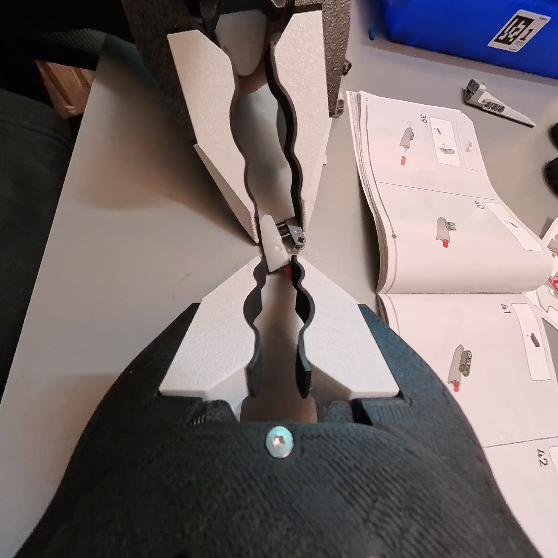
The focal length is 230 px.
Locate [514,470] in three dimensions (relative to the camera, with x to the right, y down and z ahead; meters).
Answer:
(0.146, 0.118, 0.145)

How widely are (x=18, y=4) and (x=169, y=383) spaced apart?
295 mm

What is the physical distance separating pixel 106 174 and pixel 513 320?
0.302 m

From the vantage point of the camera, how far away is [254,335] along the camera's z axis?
0.080m

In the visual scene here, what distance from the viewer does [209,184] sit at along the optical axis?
165mm

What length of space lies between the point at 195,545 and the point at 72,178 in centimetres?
19.3

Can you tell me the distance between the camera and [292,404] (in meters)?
0.134

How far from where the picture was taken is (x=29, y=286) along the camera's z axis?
142mm

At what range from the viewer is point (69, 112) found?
62.3cm

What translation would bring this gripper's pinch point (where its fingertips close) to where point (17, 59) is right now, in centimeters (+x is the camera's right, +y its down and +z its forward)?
(-25.4, -19.9, 7.5)

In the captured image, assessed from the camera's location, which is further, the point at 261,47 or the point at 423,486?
the point at 261,47

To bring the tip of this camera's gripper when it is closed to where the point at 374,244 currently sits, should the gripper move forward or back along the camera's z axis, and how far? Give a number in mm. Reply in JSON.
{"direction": "forward", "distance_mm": 23}

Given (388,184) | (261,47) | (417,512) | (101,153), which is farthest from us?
(388,184)

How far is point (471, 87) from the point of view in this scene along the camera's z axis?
0.793ft

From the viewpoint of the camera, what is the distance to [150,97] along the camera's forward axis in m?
0.176

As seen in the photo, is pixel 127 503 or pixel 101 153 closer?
pixel 127 503

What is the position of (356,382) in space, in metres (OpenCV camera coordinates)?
(0.022, 0.029, 0.066)

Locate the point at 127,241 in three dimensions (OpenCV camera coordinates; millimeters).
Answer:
(-93, -23, 144)

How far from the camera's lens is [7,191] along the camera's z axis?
14.5 centimetres

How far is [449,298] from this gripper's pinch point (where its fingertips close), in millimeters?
127

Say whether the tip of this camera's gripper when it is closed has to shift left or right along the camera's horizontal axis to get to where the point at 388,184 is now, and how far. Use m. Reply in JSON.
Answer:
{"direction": "right", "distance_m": 0.088}

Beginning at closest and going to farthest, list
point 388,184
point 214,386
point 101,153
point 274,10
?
point 214,386
point 274,10
point 101,153
point 388,184

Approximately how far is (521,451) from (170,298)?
0.240 meters

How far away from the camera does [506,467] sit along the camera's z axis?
0.473ft

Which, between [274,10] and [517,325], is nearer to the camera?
[274,10]

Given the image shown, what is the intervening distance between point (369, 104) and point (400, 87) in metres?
0.051

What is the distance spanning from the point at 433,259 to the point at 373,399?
0.134 metres
